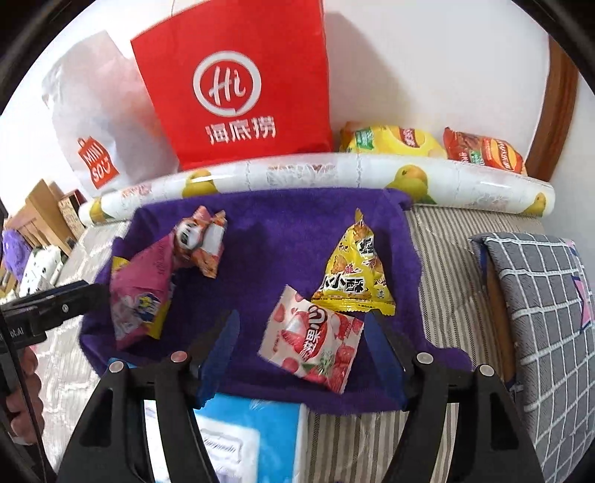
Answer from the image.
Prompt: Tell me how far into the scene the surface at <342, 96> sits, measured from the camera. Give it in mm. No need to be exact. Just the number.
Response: 298

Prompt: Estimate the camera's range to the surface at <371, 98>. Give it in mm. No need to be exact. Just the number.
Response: 293

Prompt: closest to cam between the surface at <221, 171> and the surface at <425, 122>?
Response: surface at <221, 171>

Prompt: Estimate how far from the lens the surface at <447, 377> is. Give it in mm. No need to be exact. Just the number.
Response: 58

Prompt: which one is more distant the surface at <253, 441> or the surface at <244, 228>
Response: surface at <244, 228>

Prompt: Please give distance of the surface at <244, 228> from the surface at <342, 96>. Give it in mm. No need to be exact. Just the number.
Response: 258

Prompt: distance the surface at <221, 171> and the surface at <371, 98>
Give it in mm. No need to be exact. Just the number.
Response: 259

